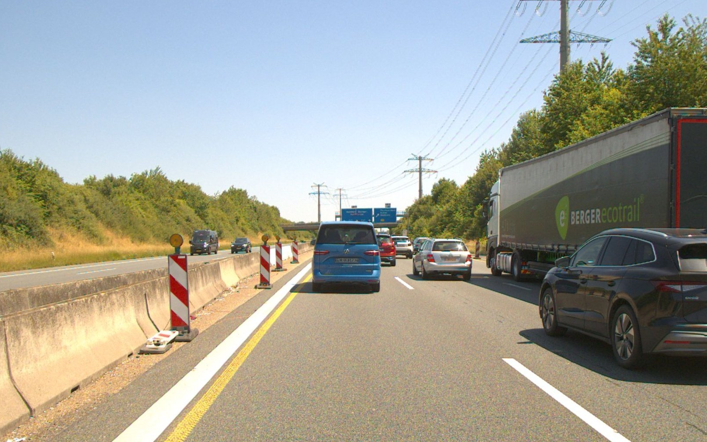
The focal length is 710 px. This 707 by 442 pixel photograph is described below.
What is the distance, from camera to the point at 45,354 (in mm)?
6473

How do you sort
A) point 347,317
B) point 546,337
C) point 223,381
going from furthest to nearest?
point 347,317 > point 546,337 > point 223,381

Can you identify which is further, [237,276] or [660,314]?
[237,276]

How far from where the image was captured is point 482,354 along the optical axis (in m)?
9.04

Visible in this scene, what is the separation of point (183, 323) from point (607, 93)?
53260mm

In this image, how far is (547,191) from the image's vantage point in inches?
840

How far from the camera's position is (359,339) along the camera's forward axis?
10498mm

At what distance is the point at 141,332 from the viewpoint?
31.8 ft

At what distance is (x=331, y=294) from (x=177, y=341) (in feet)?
27.9

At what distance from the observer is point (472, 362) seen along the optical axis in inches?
338

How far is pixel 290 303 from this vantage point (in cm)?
1598

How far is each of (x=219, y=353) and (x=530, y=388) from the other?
13.4 feet

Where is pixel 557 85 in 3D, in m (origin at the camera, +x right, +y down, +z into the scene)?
(19.02, -11.99, 65.92)

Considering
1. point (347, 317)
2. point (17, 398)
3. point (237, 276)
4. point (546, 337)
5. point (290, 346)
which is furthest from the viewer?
point (237, 276)

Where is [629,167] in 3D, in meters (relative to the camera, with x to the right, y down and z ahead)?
(6.13, -1.14, 15.65)

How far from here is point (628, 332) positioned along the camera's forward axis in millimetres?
8453

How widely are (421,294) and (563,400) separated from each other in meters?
12.1

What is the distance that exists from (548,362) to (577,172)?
11239 mm

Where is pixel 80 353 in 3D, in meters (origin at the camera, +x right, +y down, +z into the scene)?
(-2.82, 1.30, 7.27)

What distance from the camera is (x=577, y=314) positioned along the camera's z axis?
994 cm

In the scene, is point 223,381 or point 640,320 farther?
point 640,320

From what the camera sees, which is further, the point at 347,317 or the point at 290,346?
the point at 347,317

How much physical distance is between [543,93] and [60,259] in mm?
41655
